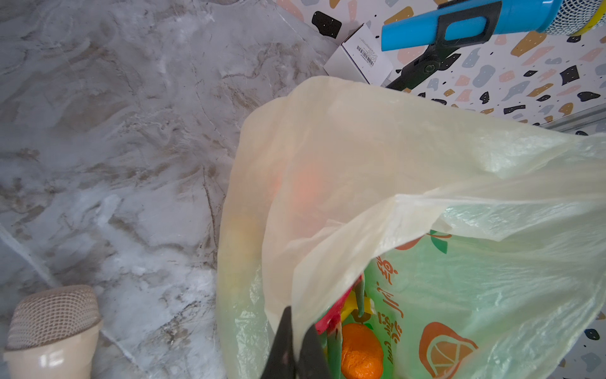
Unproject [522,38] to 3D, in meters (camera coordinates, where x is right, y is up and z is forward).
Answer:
(0.415, 0.282, 0.395)

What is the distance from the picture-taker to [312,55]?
0.372 meters

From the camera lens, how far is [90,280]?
19.3 cm

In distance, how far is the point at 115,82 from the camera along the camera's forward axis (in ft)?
0.738

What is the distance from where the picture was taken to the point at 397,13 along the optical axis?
1.225 feet

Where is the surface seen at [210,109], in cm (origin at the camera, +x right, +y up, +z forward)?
(-11.2, 10.7, 26.9)

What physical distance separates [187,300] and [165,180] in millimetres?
124

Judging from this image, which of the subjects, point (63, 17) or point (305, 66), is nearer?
point (63, 17)

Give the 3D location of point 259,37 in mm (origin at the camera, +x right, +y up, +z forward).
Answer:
(-61, 232, 323)

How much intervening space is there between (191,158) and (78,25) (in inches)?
6.35

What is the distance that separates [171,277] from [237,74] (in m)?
0.256

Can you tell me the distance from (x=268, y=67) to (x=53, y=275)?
330mm

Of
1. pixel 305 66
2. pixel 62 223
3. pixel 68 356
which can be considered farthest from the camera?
pixel 305 66

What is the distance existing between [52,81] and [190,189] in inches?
5.94

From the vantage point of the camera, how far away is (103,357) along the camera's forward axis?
0.621 ft

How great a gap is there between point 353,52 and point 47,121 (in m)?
0.387

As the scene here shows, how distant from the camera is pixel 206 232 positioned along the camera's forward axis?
0.805 ft

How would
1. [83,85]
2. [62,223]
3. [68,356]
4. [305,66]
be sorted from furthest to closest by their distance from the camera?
[305,66] > [83,85] > [62,223] > [68,356]

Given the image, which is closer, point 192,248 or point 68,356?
point 68,356

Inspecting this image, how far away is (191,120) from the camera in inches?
10.09

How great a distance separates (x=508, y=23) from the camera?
18.1cm

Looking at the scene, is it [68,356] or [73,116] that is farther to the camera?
[73,116]

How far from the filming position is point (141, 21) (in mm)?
247
